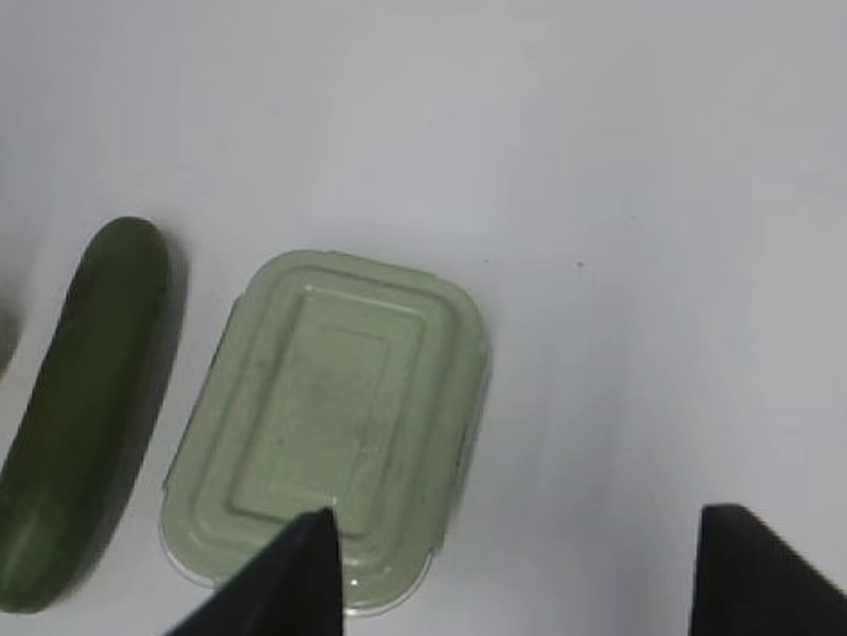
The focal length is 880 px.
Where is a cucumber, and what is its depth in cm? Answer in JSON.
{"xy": [74, 411], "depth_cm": 35.3}
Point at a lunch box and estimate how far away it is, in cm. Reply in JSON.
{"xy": [326, 427], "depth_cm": 34.3}
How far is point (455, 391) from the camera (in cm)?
35.6
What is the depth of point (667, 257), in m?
0.462
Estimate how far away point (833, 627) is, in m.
0.087
